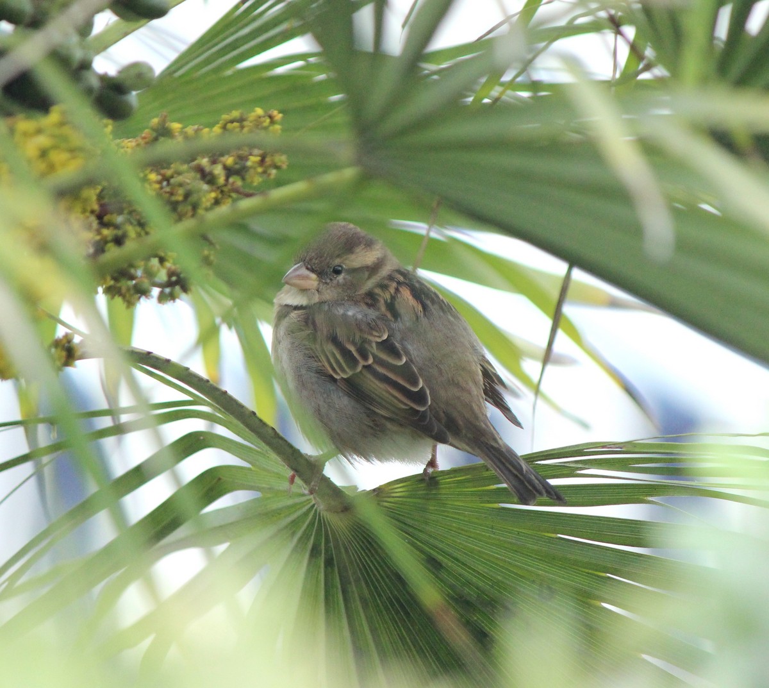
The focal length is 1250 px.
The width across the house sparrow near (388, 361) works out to 69 millimetres.
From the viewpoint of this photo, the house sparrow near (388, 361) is 461 millimetres away.
